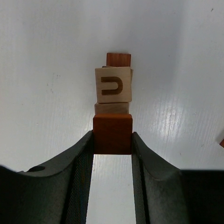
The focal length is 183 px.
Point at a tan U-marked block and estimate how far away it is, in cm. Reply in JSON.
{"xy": [113, 84], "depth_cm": 15.3}
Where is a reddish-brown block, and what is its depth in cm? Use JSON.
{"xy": [112, 134], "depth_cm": 14.1}
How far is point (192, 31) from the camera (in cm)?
22.8
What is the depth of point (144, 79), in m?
0.240
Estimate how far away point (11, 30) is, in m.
0.229
